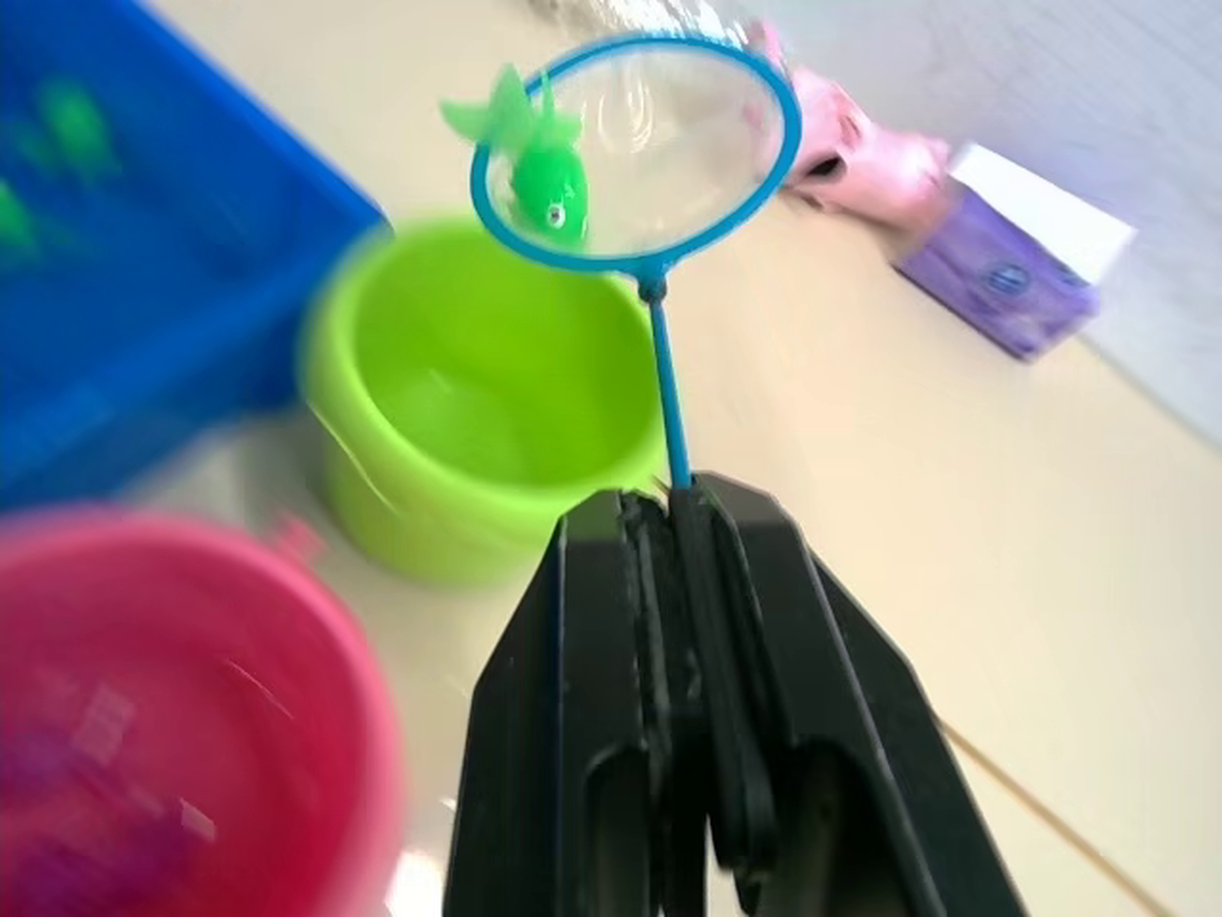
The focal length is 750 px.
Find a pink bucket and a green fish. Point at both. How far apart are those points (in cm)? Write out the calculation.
Pink bucket: pixel (201, 734), depth: about 18.8 cm
Green fish: pixel (548, 182), depth: about 17.8 cm
Offset in the image plane: about 16.3 cm
Depth offset = 18.8 - 17.8 = 1.0 cm
Distance = sqrt(offset in the image plane^2 + depth offset^2) = sqrt(16.3^2 + 1.0^2) = 16.3 cm
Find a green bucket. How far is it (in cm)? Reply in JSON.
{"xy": [482, 386], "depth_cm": 27.1}
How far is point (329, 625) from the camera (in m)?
0.162
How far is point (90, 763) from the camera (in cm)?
17.7
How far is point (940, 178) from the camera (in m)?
0.536
